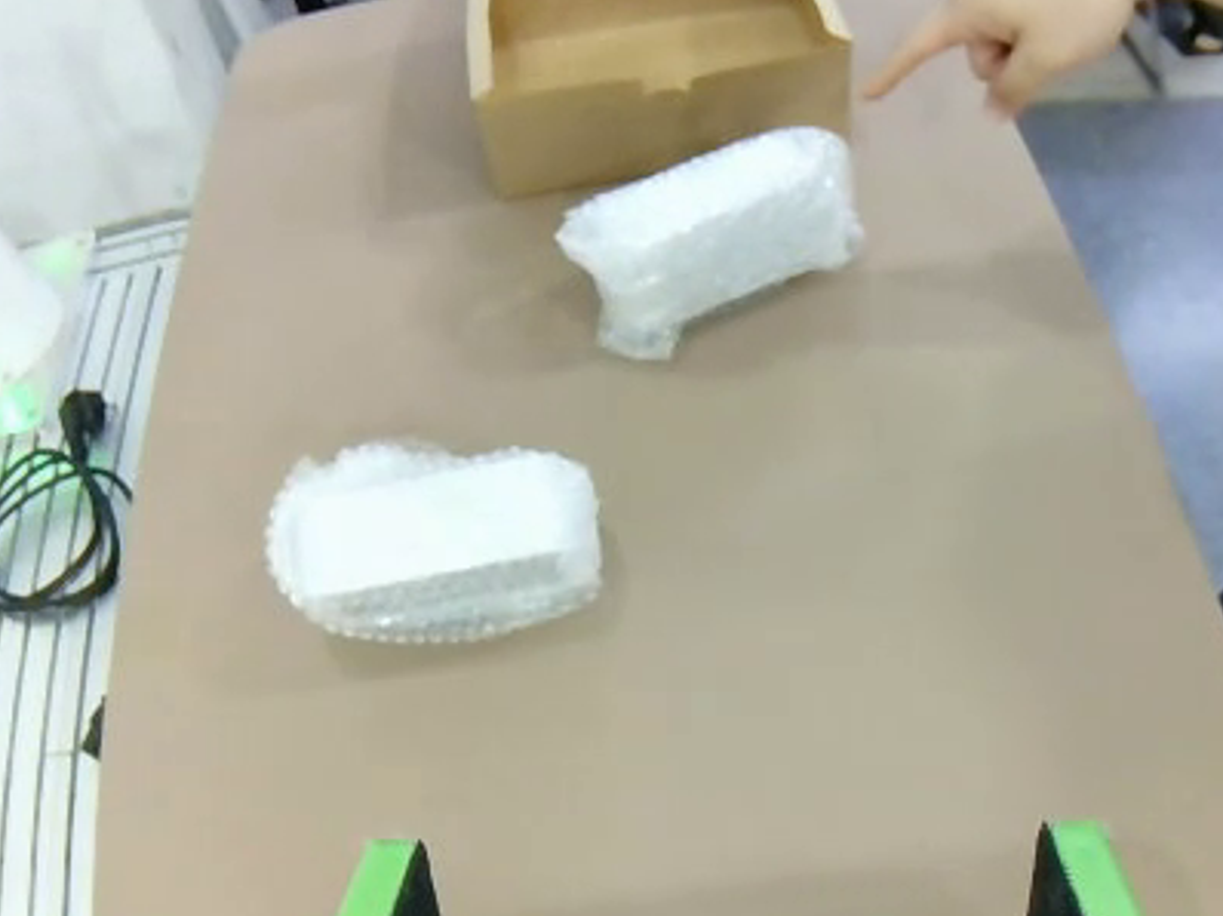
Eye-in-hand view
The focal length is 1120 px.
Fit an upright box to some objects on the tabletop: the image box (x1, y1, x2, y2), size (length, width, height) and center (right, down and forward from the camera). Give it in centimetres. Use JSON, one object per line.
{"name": "bubble wrapped package", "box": [267, 443, 602, 642], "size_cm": [15.2, 7.9, 8.6], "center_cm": [-8.0, 4.4, 54.4]}
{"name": "bubble wrapped package", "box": [556, 129, 860, 360], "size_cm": [16.7, 6.3, 8.3], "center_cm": [6.0, -12.1, 63.8]}

